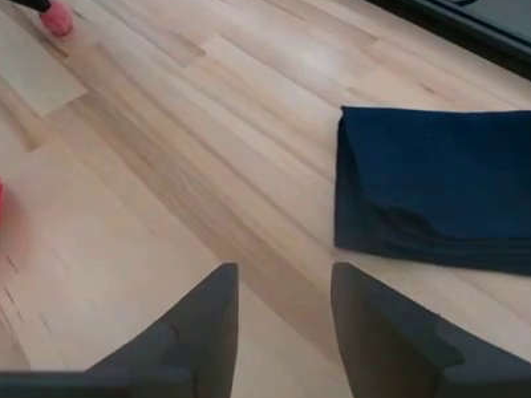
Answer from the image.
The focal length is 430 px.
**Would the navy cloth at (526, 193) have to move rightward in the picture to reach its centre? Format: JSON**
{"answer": "no"}

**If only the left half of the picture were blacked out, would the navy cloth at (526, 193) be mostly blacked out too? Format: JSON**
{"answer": "no"}

